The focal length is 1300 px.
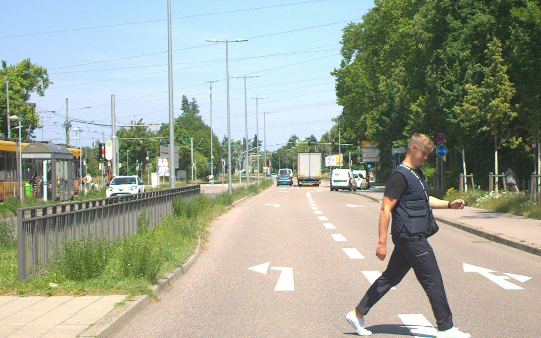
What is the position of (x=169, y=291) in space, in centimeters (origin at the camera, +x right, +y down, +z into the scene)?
(-122, 147, 1576)

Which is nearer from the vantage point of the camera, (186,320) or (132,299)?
(186,320)

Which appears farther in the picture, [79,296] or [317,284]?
[317,284]

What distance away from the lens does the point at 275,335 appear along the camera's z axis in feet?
38.8

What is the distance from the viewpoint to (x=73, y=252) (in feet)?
51.6

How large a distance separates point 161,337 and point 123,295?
117 inches

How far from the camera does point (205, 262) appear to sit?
69.0ft

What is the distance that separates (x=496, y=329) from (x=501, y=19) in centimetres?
4721

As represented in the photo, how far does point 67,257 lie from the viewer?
16.4m

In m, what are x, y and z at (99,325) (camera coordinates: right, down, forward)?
(-1.54, 1.39, 11.72)

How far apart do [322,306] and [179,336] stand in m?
3.00

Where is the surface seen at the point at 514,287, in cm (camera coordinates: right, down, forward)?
(313, 152, 1667)

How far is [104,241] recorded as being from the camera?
18.9 metres

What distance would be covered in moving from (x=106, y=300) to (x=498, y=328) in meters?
4.31

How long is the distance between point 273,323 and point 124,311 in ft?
4.88

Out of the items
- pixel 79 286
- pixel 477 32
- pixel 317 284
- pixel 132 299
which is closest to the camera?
pixel 132 299

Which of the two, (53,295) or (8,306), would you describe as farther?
(53,295)

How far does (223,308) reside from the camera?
14.3 meters

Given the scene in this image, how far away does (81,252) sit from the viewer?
50.8 ft

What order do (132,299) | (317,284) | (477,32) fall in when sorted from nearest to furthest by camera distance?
(132,299), (317,284), (477,32)

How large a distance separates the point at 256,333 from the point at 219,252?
38.9 ft

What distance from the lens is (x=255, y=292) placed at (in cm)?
1613

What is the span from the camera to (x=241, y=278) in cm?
1815
